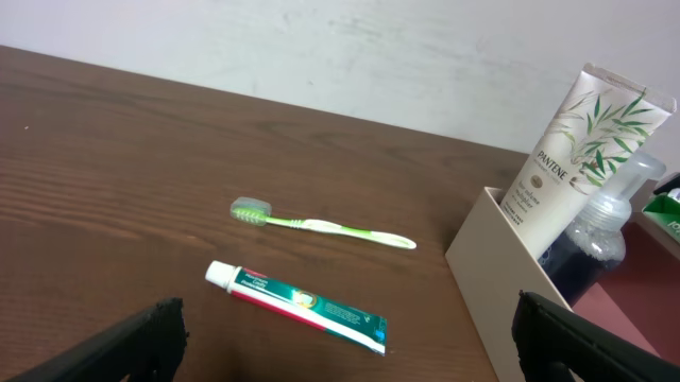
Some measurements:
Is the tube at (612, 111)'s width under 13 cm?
Yep.
